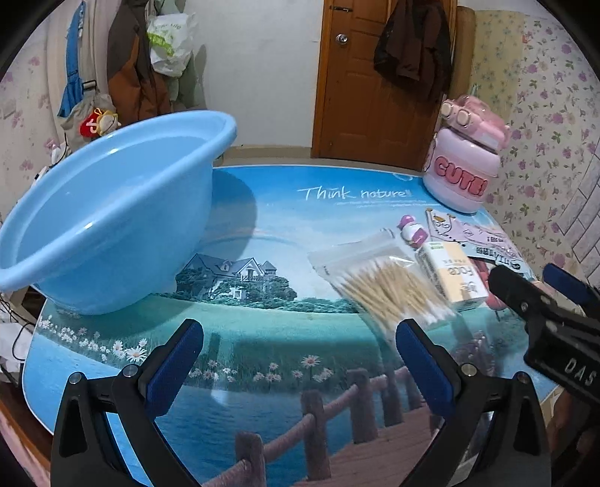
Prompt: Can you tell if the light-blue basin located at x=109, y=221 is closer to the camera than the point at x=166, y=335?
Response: Yes

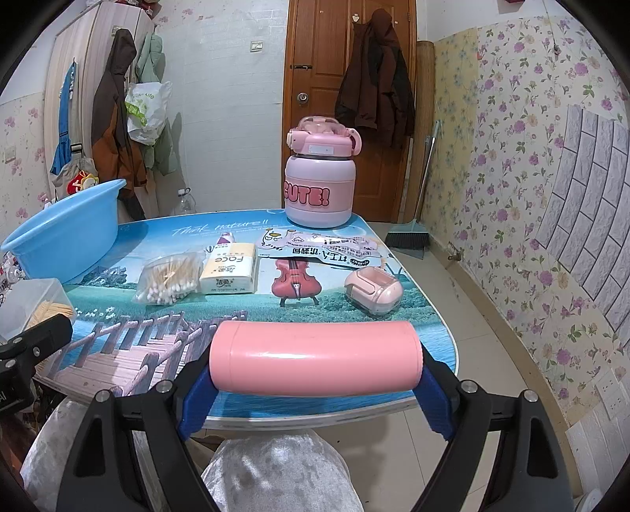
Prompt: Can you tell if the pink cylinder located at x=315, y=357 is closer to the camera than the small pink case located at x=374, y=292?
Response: Yes

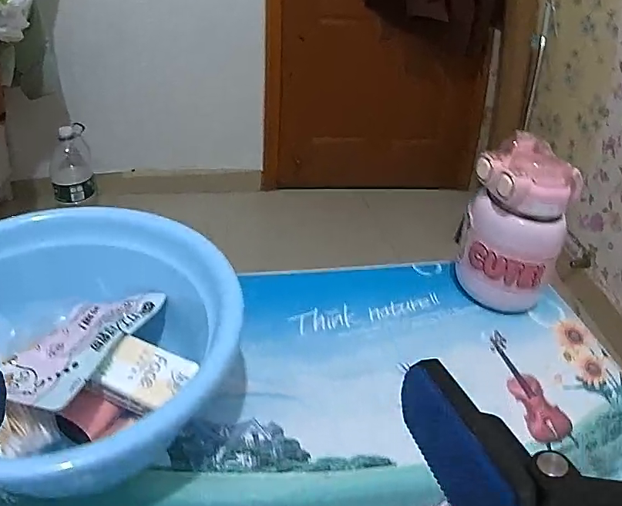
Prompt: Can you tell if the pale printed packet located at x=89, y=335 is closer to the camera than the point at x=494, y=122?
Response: Yes

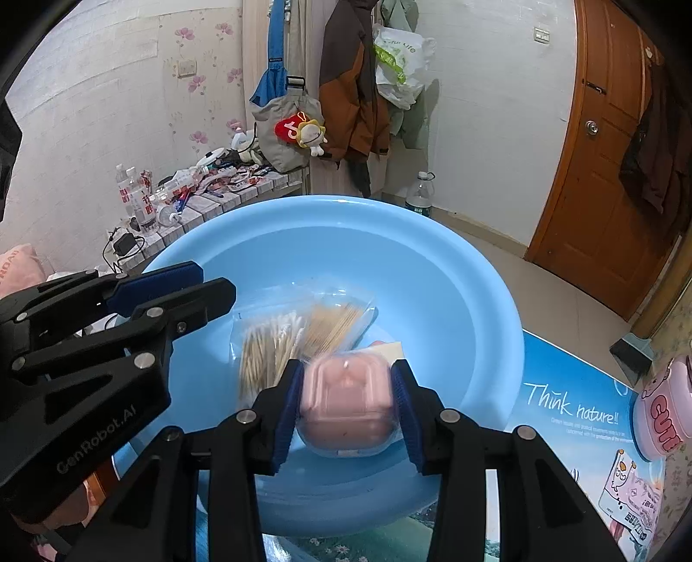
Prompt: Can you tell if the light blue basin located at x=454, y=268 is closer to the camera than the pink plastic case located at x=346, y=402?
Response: No

